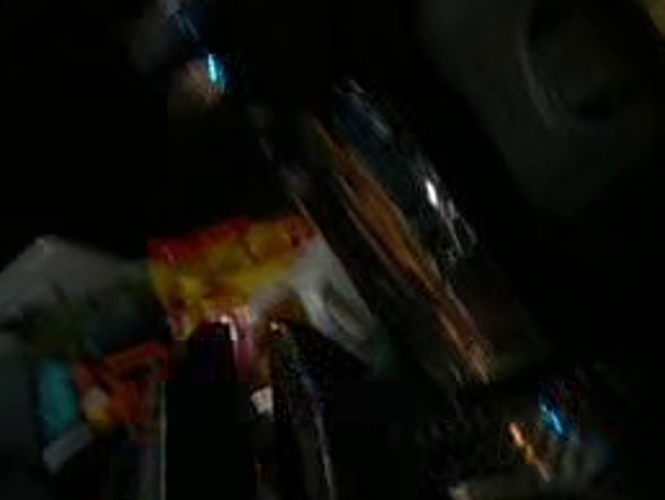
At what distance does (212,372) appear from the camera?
3.82 inches

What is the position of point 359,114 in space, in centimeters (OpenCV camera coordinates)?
(1.0, -5.5, 42.5)

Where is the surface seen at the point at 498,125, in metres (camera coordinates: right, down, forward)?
(0.065, -0.051, 0.431)

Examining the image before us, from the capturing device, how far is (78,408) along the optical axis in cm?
85.7

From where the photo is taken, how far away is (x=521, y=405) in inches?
18.02

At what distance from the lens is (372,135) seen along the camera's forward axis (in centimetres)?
42.9

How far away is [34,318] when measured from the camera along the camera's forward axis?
0.96 metres

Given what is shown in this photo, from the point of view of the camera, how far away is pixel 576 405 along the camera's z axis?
432 millimetres

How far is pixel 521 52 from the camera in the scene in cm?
43.2

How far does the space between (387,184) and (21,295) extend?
625 millimetres

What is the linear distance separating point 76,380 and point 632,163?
550 mm

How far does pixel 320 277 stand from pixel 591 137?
0.998ft

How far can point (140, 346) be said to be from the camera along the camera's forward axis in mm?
840

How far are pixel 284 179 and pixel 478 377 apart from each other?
0.395 ft

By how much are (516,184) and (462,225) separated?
0.03 m

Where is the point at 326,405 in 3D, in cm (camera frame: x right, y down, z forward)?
(-0.1, 1.3, 8.9)

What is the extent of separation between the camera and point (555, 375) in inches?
17.62

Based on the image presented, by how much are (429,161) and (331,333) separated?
0.29m
